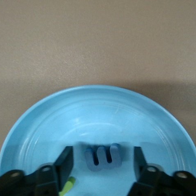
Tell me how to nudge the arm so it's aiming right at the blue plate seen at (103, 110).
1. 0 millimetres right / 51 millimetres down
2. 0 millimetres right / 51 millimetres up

2. 0 millimetres right / 51 millimetres up

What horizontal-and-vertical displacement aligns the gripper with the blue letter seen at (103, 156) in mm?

0 millimetres right / 5 millimetres up.

